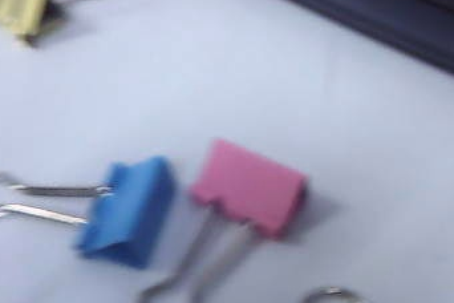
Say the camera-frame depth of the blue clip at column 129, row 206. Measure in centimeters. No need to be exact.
That's 14 centimeters.

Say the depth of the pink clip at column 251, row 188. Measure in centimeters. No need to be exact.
That's 14 centimeters.

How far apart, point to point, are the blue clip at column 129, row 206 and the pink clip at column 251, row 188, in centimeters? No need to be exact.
About 3 centimeters, straight-line.

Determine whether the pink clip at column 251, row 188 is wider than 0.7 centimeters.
yes

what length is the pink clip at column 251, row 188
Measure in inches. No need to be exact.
Around 1 inch, longest side.

